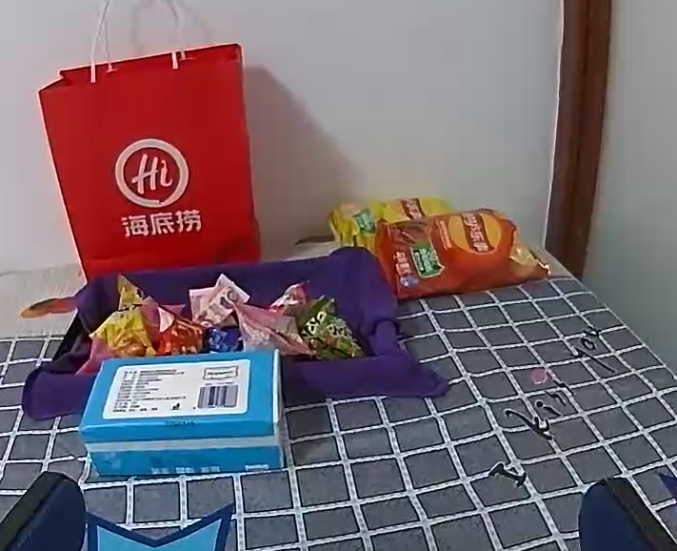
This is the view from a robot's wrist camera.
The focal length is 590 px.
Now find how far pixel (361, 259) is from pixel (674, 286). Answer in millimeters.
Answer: approximately 411 mm
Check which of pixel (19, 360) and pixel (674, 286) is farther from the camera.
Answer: pixel (674, 286)
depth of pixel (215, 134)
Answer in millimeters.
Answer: approximately 622 mm
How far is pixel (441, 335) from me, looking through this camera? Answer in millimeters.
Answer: approximately 589 mm
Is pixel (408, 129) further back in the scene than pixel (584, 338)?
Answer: yep
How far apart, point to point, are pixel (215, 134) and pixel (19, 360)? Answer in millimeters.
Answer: approximately 331 mm
